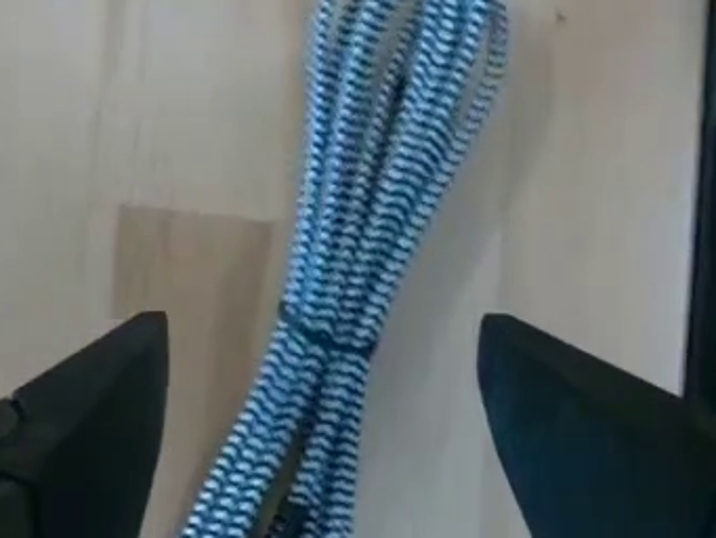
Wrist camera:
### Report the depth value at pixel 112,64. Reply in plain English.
Looks like 12.3 centimeters.

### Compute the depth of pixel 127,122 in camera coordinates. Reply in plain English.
Pixel 127,122 sits about 12.4 centimeters away.

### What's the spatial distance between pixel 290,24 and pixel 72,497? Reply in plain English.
Around 10.3 centimeters.

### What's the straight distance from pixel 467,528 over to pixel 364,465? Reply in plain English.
Somewhere around 2.8 centimeters.

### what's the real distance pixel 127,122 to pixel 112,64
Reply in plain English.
Just about 1.2 centimeters.

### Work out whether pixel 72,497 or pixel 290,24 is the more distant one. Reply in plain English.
Pixel 290,24 is farther.

